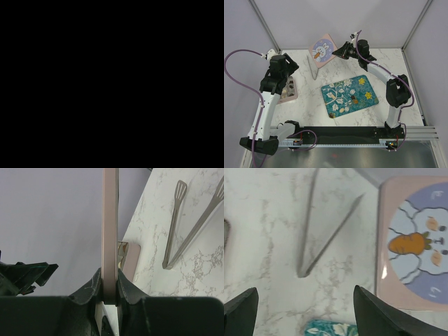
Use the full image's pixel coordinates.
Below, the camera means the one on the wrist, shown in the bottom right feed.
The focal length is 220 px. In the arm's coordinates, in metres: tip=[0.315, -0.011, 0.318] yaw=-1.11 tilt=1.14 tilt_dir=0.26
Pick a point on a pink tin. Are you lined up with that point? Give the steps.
Pink tin: at (387, 282)
Where the gripper would land if lowered vertically: (241, 307)
Gap right in the image ≈ 0.157 m
Gap up in the image ≈ 0.028 m
Image right, in the arm's axes = (cos(yaw), sin(yaw)) = (cos(-1.11), sin(-1.11)) = (0.445, -0.896)
Image up, in the arm's axes = (-sin(yaw), cos(yaw)) = (0.896, 0.445)
Move = gap right × image right + gap up × image up = 0.157 × (0.445, -0.896) + 0.028 × (0.896, 0.445) = (0.095, -0.128) m
New position = tip + move = (0.315, -0.011) + (0.095, -0.128) = (0.410, -0.139) m
Distance to move = √(0.095² + (-0.128)²) = 0.159 m
Lined up (within 0.02 m)? 0.159 ≥ 0.02, so no
